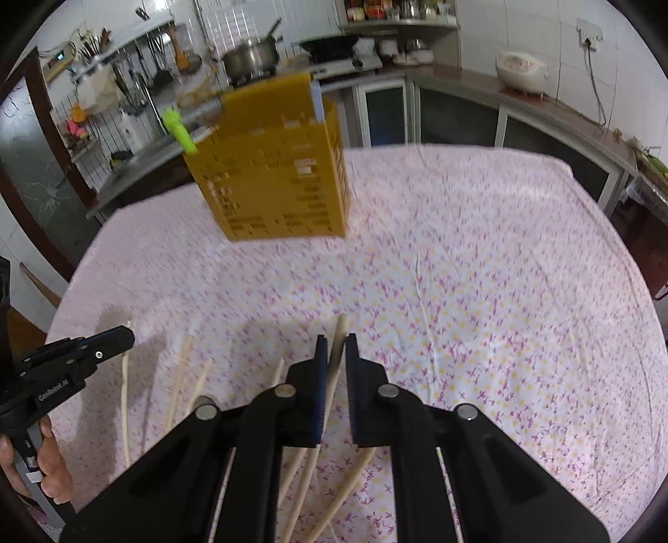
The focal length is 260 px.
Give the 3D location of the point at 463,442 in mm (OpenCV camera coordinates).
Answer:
(36, 47, 54)

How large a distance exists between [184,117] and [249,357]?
4.591ft

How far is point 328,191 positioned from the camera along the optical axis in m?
0.238

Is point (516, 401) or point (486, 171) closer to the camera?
point (516, 401)

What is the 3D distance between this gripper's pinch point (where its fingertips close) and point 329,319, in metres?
0.092

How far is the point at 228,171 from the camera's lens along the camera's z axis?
0.227 metres

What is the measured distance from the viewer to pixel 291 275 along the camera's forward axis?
0.258 metres

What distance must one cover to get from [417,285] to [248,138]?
0.662 feet

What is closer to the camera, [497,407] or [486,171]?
[497,407]

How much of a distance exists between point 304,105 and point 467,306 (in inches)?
10.15

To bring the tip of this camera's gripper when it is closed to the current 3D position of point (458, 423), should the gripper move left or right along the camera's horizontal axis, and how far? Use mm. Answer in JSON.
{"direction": "right", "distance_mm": 35}

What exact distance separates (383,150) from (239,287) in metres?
0.309

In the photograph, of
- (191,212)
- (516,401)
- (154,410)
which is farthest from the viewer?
(191,212)

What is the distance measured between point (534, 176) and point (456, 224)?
0.219 meters

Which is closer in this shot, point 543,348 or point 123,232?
point 543,348

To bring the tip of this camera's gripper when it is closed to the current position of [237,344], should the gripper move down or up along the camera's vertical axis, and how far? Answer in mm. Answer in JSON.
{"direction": "down", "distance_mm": 28}

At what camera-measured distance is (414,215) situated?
28.2 cm

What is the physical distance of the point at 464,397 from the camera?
0.522 feet

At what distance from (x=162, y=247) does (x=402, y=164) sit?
0.384 meters

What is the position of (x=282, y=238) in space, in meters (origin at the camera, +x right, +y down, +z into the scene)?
(-0.061, -0.042, 0.294)

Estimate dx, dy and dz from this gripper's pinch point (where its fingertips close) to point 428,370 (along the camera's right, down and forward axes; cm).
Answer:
(7.1, 3.7, 5.0)

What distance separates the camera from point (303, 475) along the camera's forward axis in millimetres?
143

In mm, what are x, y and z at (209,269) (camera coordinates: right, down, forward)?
(-149, -6, 281)

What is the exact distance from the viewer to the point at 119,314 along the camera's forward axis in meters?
0.260

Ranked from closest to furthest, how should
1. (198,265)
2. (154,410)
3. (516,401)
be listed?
(516,401) < (154,410) < (198,265)

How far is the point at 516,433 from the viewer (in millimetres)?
130

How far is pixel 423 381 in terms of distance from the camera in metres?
0.174
